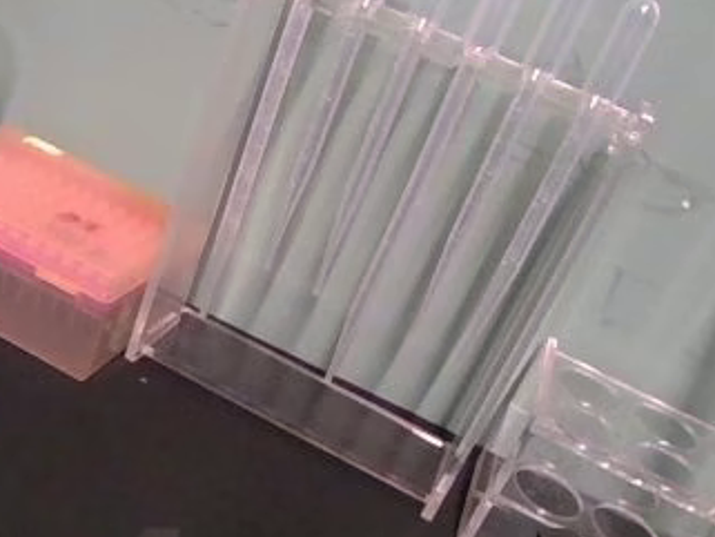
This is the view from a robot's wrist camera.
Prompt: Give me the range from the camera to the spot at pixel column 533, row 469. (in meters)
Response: 0.372 m

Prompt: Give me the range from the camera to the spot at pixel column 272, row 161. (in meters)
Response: 0.407 m

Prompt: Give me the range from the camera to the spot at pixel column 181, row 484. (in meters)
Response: 0.333 m

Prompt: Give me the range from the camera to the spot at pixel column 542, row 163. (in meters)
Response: 0.374 m

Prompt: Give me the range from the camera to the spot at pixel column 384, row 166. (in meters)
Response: 0.393 m

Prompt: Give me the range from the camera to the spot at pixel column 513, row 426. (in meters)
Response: 0.401 m

